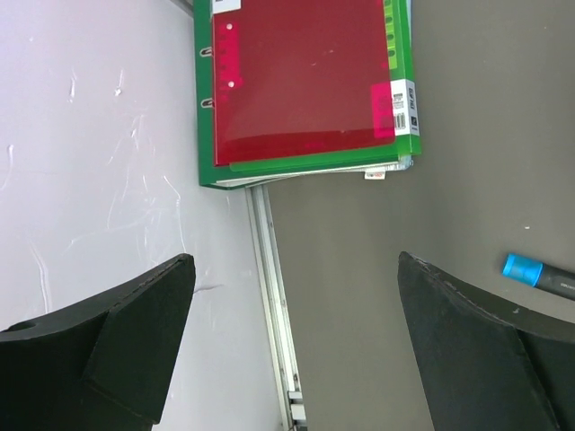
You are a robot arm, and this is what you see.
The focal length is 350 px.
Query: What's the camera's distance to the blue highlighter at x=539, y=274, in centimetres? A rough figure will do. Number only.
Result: 36
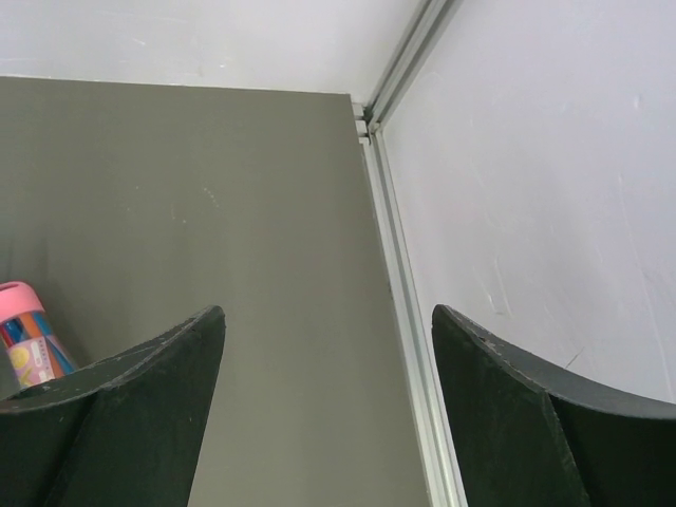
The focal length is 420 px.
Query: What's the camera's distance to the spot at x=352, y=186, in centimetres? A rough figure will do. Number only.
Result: 56
